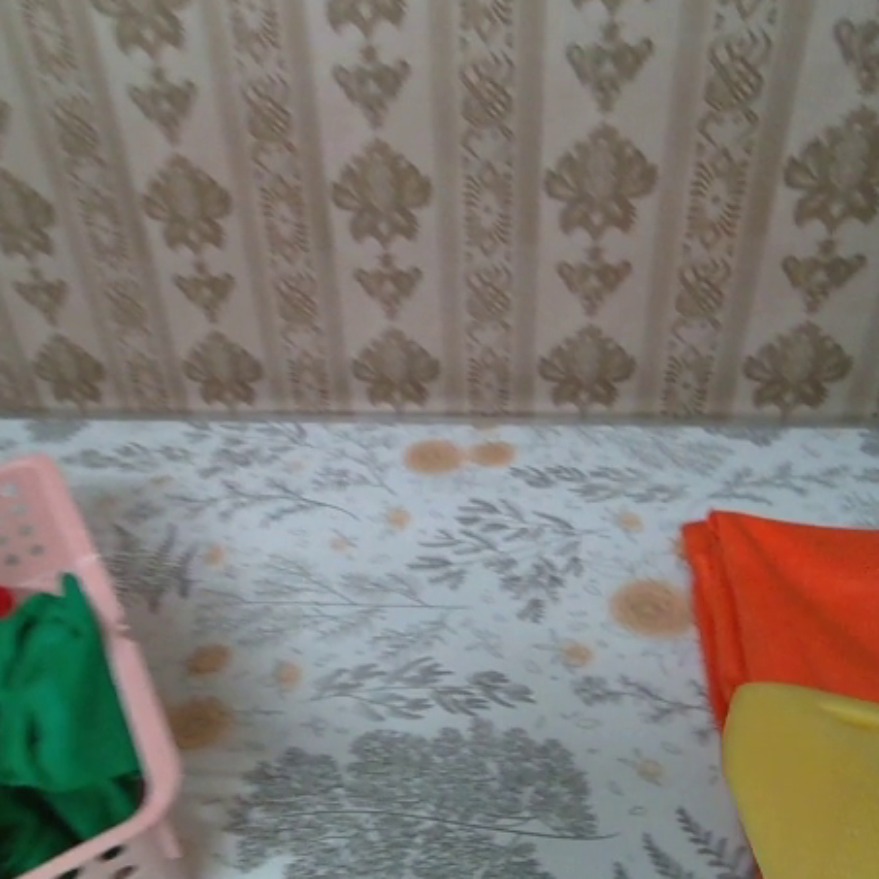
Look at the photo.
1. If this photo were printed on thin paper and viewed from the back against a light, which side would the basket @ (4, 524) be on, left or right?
right
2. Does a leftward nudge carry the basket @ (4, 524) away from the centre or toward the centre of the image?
away from the centre
